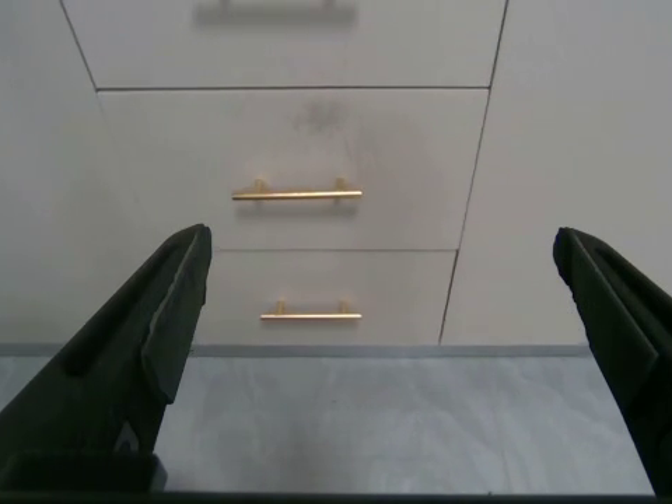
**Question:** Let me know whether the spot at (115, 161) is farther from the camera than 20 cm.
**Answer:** Yes.

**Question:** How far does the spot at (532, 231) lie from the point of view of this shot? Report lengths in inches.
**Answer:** Around 22 in.

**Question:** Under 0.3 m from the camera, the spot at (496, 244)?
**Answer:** No.

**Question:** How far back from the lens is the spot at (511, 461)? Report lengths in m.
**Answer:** Around 0.67 m.

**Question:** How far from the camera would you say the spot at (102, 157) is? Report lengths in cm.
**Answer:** Around 51 cm.

